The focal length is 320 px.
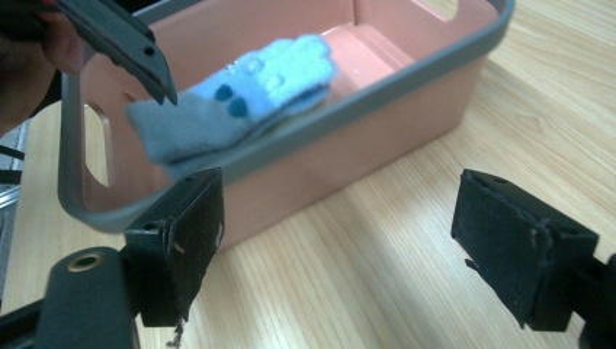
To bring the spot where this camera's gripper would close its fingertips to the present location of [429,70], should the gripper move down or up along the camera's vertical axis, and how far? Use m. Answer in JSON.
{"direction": "up", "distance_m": 0.061}

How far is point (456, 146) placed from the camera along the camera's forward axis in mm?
229

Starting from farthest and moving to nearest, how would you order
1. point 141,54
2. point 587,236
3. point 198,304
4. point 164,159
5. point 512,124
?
point 512,124 > point 198,304 > point 164,159 > point 141,54 > point 587,236

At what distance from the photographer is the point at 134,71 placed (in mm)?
110

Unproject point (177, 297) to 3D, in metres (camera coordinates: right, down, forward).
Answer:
(-0.027, 0.025, 0.065)

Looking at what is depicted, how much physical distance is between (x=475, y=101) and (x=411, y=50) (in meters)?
0.071

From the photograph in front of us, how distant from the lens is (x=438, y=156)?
0.228 m

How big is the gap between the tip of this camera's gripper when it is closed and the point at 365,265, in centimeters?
10.0

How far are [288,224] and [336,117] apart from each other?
0.096m

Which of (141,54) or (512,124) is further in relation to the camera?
(512,124)

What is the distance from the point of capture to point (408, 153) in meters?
0.234

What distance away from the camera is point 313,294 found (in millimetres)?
193

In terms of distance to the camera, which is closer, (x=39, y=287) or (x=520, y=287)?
(x=520, y=287)

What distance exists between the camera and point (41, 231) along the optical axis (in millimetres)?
259

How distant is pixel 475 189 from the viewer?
81 mm

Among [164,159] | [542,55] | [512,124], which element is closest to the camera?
[164,159]

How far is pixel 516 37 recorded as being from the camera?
275 millimetres

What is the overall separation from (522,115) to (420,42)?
0.097 meters

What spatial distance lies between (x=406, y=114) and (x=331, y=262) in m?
0.103

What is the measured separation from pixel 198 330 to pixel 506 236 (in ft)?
0.608

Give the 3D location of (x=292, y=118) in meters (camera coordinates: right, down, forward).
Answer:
(-0.008, -0.034, 0.190)

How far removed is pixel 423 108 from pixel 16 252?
32.8 cm

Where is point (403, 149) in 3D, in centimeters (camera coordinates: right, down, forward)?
(6.8, -1.9, 22.3)

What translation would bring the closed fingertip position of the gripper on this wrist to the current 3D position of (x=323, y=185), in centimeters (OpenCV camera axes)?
(0.2, -0.2, 9.8)

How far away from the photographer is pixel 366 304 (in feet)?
0.603

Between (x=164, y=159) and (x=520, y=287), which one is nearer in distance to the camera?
(x=520, y=287)

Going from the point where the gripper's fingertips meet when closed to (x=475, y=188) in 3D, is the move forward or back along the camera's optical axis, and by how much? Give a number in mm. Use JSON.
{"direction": "back", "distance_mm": 31}
